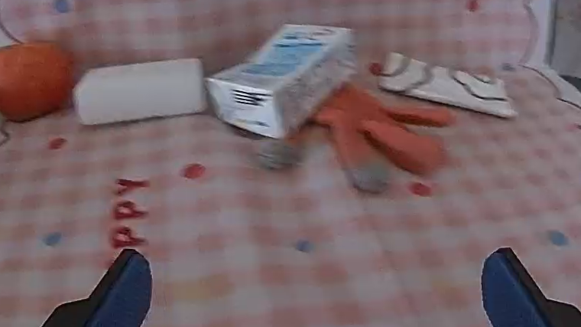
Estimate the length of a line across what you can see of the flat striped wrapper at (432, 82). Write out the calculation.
True span ≈ 12.8 cm
Endpoints: (380, 69), (510, 103)
Apparent span = √((510 - 380)² + (103 - 69)²) = 134 px
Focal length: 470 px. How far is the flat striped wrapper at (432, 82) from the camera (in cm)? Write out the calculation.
Distance = focal length × true span / apparent span = 470 × 12.8 / 134 = 44.9 cm
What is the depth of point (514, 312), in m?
0.090
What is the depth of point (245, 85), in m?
0.321
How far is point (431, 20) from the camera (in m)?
0.463
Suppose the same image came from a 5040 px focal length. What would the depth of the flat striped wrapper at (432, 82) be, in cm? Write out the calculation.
Distance = focal length × true span / apparent span = 5040 × 12.8 / 134 = 481.4 cm
